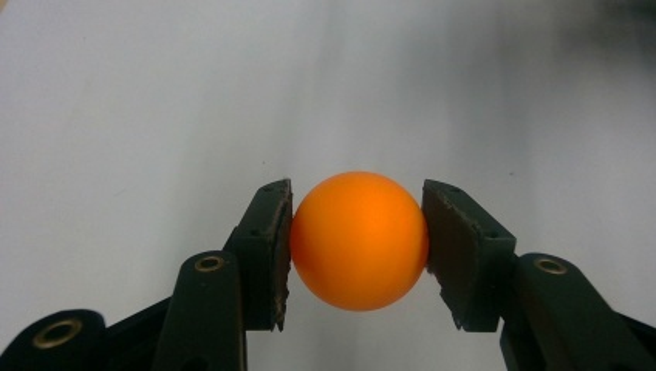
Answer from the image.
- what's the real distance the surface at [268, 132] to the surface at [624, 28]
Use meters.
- About 0.226 m
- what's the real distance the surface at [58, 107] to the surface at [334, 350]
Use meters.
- About 0.242 m
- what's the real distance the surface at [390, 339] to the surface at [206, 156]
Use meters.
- About 0.143 m
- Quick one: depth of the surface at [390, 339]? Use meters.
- About 0.155 m
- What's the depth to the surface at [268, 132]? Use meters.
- About 0.204 m
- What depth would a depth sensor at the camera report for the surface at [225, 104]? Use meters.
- About 0.216 m
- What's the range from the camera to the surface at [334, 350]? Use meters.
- About 0.156 m
